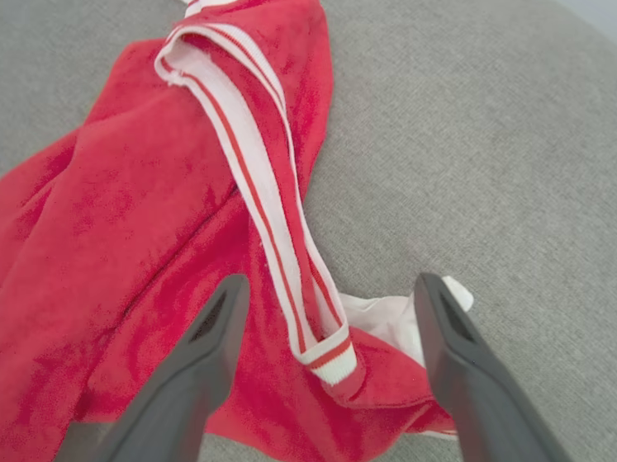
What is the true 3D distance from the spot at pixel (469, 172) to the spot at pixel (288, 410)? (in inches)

6.5 in

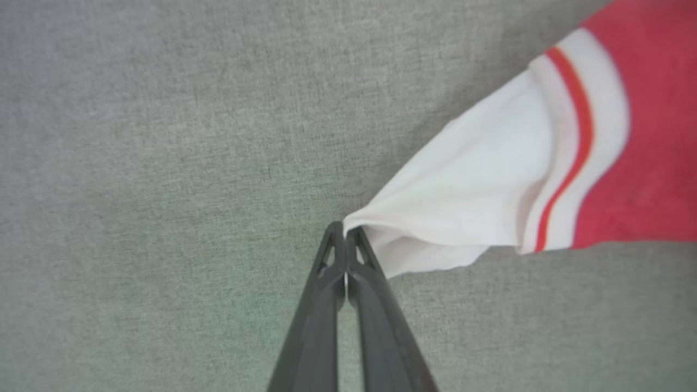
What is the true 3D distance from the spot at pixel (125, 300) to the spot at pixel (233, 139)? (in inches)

3.7 in

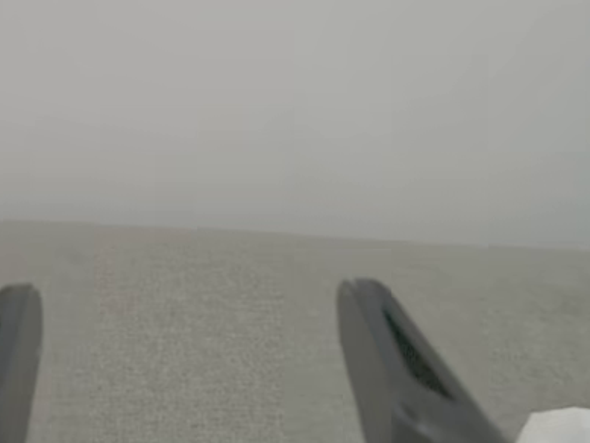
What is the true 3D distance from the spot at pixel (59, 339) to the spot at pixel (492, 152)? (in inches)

15.1 in

